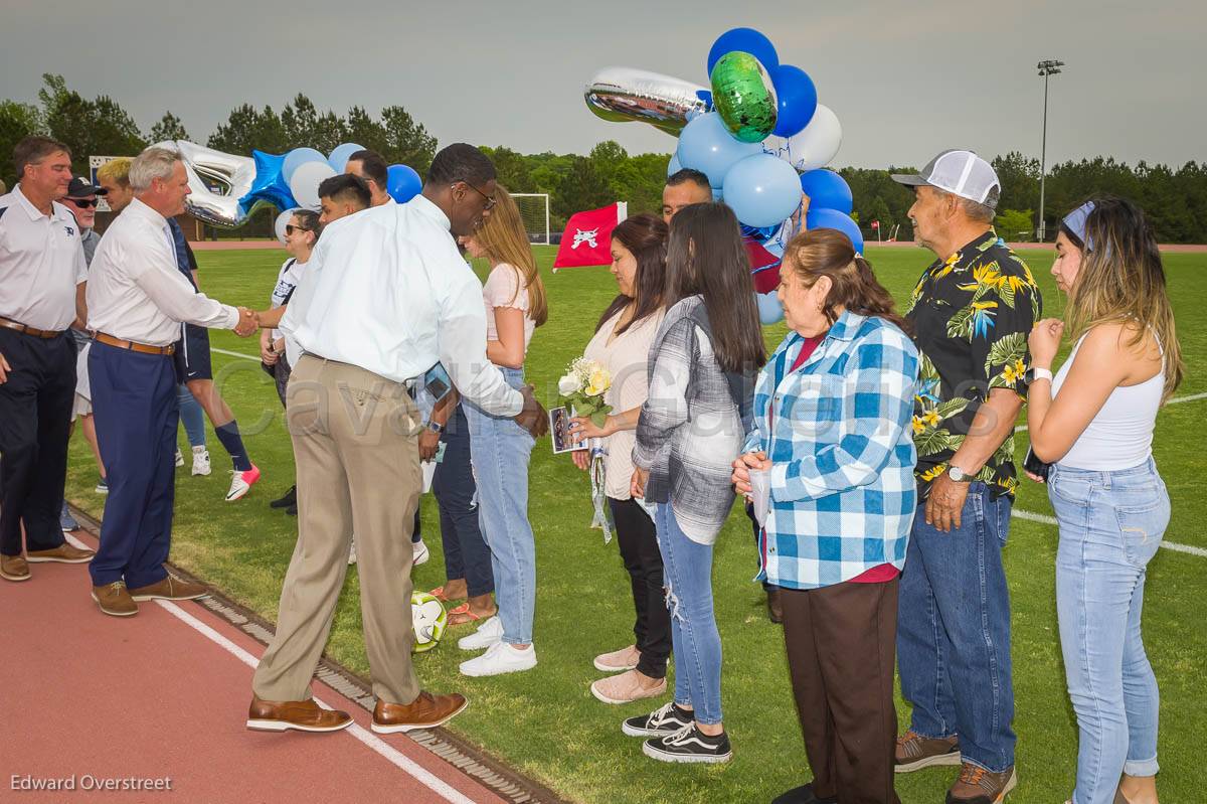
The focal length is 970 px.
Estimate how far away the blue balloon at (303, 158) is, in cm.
774.6
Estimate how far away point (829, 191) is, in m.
5.754
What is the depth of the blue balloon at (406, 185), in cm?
680.5
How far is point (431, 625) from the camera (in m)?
5.055
